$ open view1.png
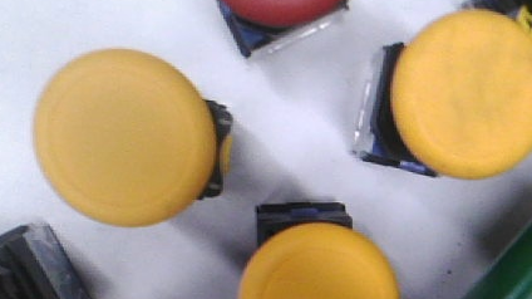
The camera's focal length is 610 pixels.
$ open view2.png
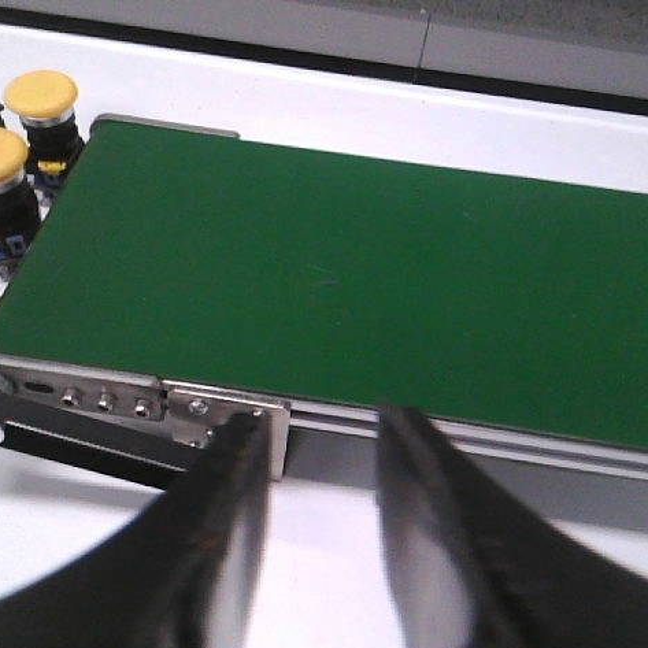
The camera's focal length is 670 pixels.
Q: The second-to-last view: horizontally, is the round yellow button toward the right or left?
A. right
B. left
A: A.
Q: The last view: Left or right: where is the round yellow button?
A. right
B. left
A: B.
